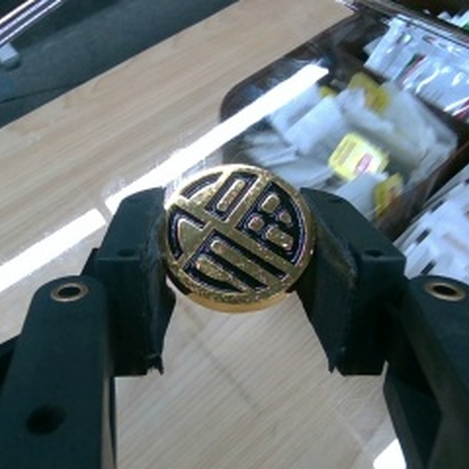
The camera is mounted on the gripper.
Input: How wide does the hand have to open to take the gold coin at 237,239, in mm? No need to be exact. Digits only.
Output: 33
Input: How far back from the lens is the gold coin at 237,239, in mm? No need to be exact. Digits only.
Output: 94
